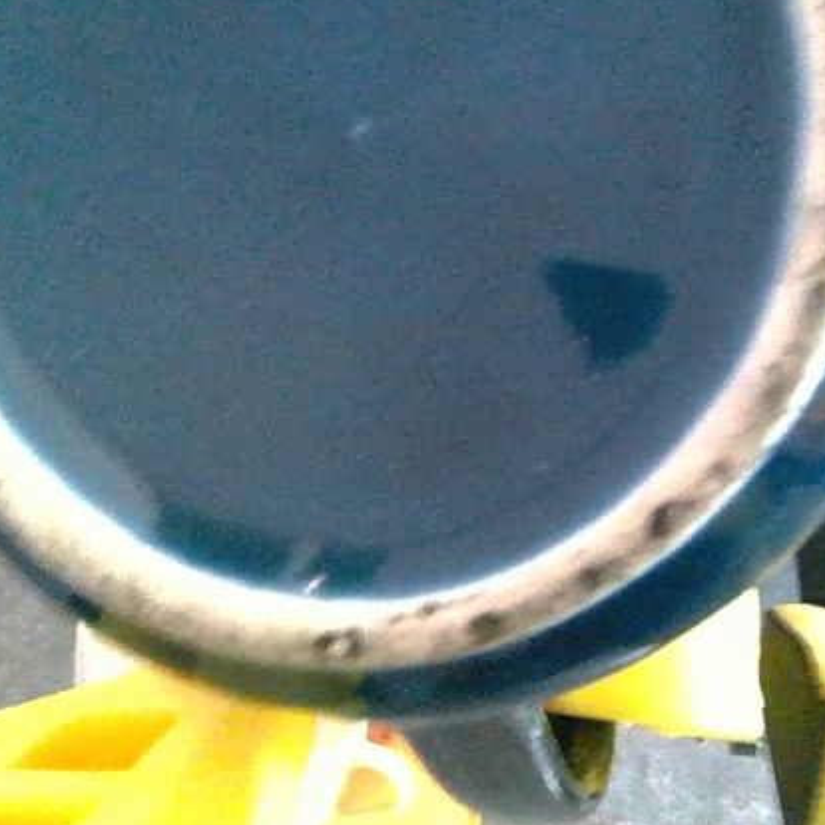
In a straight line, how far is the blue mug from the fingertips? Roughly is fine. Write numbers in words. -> fifty-two millimetres
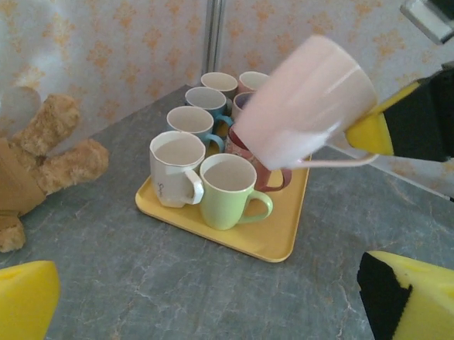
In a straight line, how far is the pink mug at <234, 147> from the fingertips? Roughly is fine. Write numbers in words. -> three hundred ninety-one millimetres
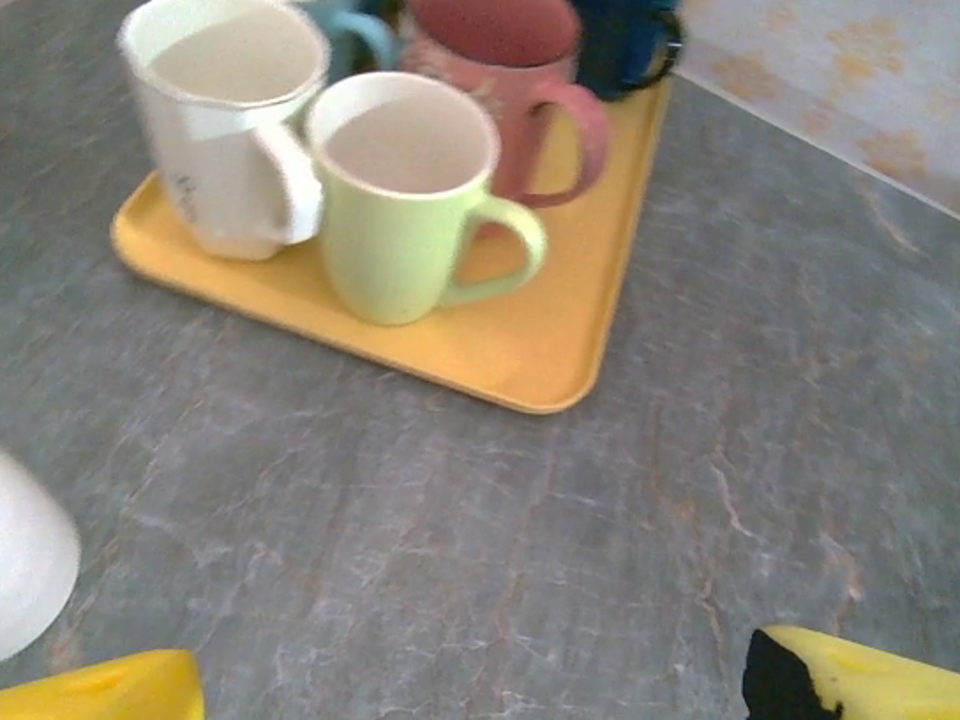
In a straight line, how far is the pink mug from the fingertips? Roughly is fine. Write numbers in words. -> three hundred sixty-four millimetres
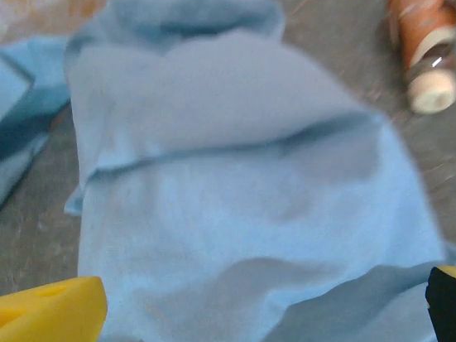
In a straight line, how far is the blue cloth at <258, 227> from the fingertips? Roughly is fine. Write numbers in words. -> fifty-five millimetres
